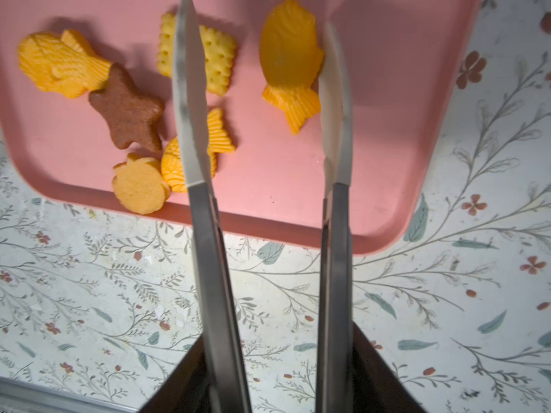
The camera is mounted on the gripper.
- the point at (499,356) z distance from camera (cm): 18.5
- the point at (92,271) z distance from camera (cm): 24.1
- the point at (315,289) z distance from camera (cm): 19.8
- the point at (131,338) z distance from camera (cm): 26.7
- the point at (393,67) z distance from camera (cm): 13.0
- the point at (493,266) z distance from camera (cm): 16.1
